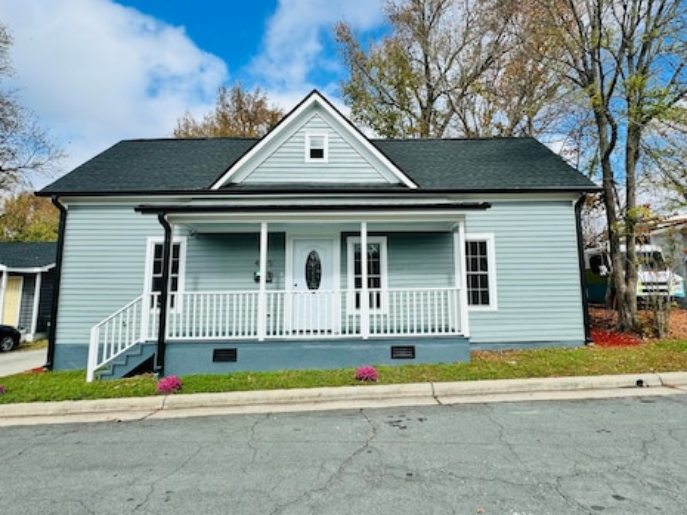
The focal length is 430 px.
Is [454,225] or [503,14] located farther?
[503,14]

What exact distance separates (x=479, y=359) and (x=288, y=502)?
6.37 metres

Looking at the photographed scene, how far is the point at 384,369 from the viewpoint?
8179mm

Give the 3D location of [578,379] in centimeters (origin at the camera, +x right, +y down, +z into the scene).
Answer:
(386, 200, 710)

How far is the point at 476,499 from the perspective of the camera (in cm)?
343

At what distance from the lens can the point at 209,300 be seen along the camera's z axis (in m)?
9.29

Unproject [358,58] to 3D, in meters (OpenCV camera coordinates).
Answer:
(0.85, -11.10, 23.69)

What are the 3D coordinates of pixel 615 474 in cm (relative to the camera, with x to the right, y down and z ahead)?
(236, 188, 377)

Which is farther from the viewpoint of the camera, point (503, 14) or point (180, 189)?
point (503, 14)

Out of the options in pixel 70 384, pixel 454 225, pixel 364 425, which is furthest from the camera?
pixel 454 225

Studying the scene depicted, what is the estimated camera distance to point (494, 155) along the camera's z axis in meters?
12.7

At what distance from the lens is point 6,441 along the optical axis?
552cm

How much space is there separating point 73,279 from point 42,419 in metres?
5.03

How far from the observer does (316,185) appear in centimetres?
1116

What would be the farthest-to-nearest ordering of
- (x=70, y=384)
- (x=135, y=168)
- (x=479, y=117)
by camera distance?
1. (x=479, y=117)
2. (x=135, y=168)
3. (x=70, y=384)

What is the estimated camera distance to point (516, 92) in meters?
20.2

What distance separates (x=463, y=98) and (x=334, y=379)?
1872 centimetres

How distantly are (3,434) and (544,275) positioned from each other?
10573 mm

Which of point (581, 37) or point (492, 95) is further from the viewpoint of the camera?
point (492, 95)

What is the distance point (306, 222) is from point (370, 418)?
457 centimetres

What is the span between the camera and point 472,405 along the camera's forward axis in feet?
20.7

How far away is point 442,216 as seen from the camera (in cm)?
912

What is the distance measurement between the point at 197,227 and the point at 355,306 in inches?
160
